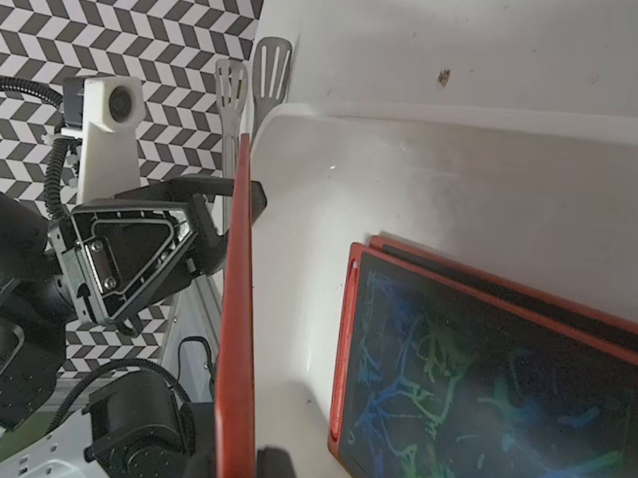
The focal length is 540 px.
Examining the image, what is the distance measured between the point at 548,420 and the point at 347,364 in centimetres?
14.4

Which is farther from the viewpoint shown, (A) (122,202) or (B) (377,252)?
(B) (377,252)

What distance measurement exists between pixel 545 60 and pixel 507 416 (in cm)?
15.5

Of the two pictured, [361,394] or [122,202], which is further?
[361,394]

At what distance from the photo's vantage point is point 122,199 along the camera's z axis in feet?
0.922

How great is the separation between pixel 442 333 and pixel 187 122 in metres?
0.454

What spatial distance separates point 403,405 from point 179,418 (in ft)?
0.686

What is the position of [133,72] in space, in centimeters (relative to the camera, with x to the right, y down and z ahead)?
(-21.9, -18.6, 60.0)

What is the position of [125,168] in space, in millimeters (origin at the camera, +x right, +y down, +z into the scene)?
(-119, -40, 316)

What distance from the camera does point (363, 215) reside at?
0.391 meters

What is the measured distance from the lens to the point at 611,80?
10.10 inches

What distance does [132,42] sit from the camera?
58.1 cm

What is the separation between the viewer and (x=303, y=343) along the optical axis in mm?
447

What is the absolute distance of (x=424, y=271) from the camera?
0.330 meters

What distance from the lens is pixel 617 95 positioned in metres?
0.254

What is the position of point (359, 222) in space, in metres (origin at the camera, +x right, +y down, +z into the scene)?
(0.025, -0.013, 0.395)

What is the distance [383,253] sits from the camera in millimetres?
363

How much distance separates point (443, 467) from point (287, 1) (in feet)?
1.260

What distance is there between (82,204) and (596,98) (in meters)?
0.249

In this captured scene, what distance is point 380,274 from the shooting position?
0.359 metres
